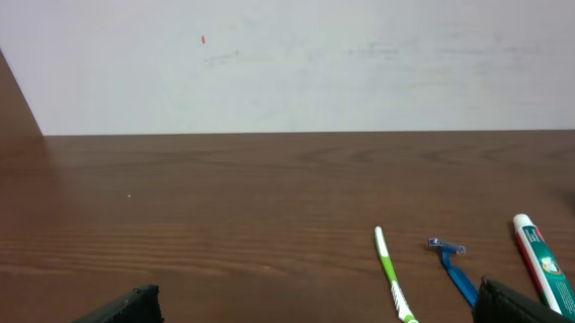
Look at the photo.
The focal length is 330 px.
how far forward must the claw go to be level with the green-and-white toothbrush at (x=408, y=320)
0.119 metres
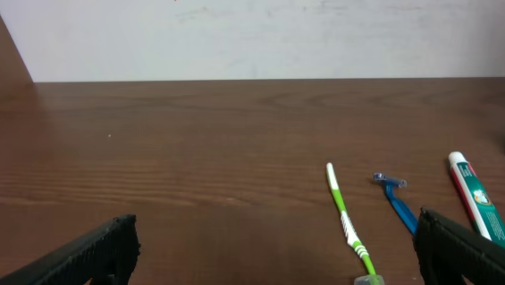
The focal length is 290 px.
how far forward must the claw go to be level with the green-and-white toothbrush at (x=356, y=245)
0.119 metres
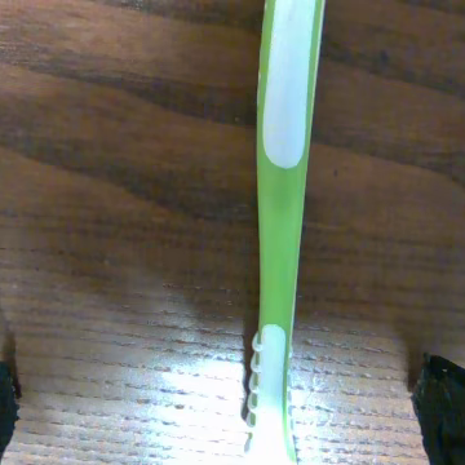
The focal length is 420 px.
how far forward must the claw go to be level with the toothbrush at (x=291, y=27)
0.012 metres
